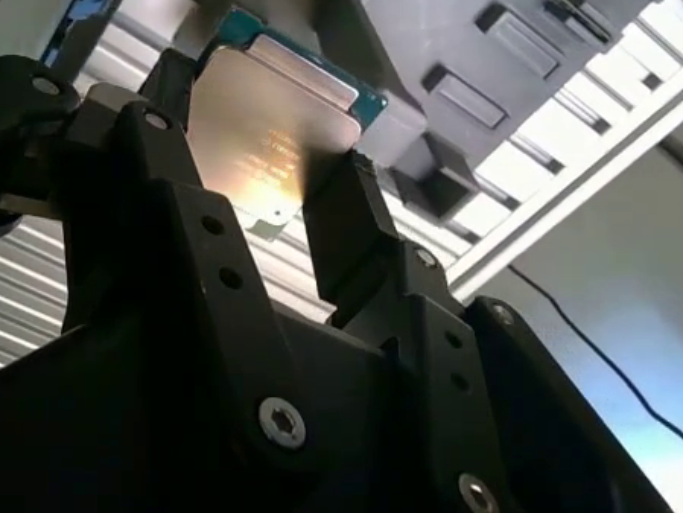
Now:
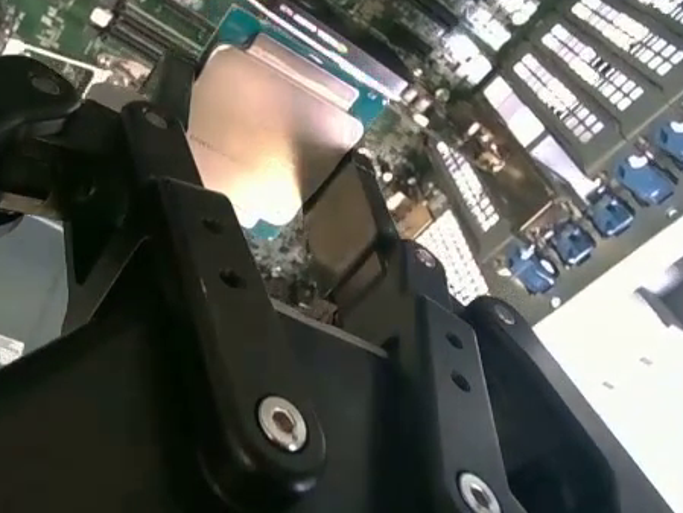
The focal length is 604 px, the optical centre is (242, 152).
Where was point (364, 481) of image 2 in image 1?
on the gripper
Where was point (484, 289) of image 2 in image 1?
hidden
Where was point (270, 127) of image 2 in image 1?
moved
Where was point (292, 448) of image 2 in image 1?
on the gripper
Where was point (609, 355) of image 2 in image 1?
hidden
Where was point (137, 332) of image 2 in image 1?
on the gripper
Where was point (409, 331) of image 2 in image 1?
on the gripper
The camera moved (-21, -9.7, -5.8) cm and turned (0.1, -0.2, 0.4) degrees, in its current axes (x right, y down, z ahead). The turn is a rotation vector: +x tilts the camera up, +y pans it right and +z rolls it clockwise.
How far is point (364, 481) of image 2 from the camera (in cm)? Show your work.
Same point in image 1: it moves with the camera, so can't triangulate
Depth by eye: about 6.8 cm
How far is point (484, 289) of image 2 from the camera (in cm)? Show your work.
Same point in image 1: hidden, so can't triangulate
Depth by eye: about 30.1 cm
